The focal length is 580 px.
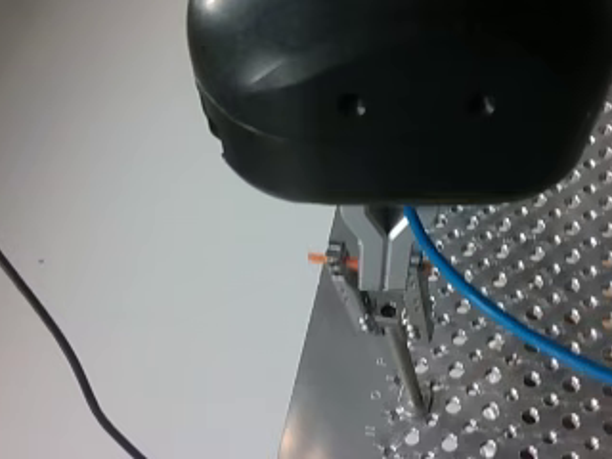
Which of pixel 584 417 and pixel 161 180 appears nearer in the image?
pixel 584 417

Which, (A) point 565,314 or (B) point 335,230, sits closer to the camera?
(A) point 565,314

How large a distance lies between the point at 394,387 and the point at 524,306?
8.9 centimetres

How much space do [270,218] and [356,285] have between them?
0.23 meters

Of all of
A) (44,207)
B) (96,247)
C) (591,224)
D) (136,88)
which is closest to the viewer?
(591,224)

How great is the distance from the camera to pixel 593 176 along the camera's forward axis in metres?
0.36

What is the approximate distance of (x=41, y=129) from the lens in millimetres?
549

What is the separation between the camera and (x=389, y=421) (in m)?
0.32

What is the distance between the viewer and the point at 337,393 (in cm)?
33.1

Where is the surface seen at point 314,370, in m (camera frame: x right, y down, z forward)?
(0.005, 0.083, 0.342)

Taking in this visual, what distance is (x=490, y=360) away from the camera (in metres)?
0.32

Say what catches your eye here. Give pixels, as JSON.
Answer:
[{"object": "clip post", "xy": [379, 278]}, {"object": "cable", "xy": [551, 349]}]

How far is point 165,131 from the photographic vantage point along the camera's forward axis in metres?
0.51

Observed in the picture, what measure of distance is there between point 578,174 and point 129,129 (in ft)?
1.20

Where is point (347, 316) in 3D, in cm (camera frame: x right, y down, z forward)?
(2.5, 5.4, 35.6)

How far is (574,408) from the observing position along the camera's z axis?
295 millimetres

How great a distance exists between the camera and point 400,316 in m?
0.22

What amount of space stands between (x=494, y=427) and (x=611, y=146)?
0.20 m
